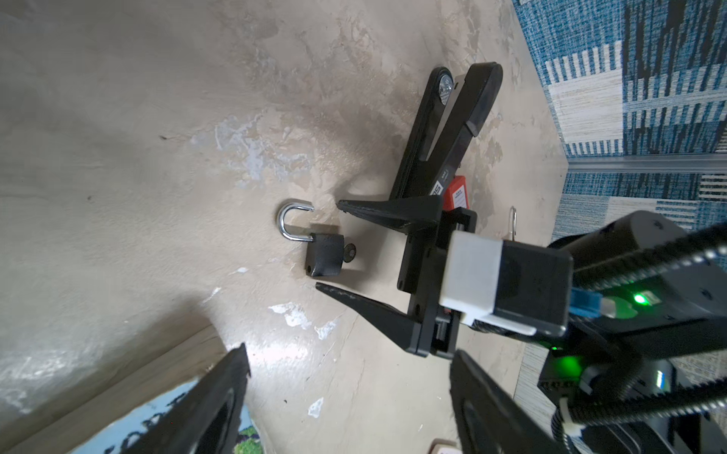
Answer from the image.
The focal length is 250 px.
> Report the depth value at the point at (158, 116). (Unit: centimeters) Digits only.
13.3
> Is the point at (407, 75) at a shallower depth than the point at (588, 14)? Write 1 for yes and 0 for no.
1
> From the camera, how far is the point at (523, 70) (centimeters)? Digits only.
43.5
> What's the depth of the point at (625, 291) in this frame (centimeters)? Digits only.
14.0
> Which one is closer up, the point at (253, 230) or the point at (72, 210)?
point at (72, 210)
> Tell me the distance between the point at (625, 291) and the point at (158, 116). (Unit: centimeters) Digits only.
26.7
